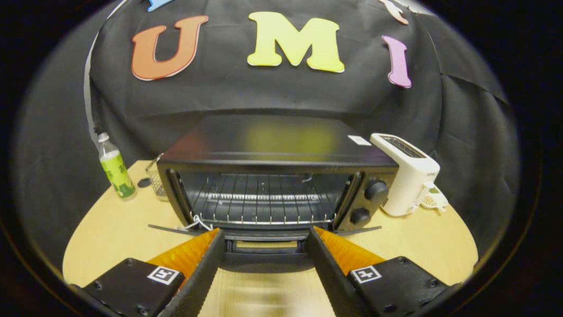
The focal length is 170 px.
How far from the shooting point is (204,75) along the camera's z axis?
1.552ft

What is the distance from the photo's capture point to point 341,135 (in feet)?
0.94

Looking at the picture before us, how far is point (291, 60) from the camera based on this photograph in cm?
51.0

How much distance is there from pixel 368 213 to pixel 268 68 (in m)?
0.54

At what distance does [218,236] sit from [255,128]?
0.21 metres

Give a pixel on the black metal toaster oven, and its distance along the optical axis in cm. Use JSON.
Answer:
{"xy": [272, 183], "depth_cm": 38.5}

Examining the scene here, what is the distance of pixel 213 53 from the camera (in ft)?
1.49

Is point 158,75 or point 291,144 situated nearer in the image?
point 291,144

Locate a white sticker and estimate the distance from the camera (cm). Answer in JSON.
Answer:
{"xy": [359, 140], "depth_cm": 27.2}

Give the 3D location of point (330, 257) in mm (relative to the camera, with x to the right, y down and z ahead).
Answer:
(34, 72, 92)

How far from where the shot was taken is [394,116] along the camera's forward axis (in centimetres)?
63.9

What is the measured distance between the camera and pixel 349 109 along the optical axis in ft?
1.93

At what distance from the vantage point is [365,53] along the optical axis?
20.55 inches

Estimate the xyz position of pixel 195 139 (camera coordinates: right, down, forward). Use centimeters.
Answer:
(-12.4, -3.3, 22.9)

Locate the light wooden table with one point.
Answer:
[102, 236]

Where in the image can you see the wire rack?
[262, 205]

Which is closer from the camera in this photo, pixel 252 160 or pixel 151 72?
pixel 252 160

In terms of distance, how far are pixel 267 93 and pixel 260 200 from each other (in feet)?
1.29

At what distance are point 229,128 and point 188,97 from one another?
34.7cm

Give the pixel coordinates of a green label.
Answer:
(114, 170)

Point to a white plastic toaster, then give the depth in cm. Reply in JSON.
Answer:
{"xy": [408, 175], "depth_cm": 28.9}

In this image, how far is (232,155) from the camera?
0.19 meters

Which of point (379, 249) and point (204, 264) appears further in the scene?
point (379, 249)
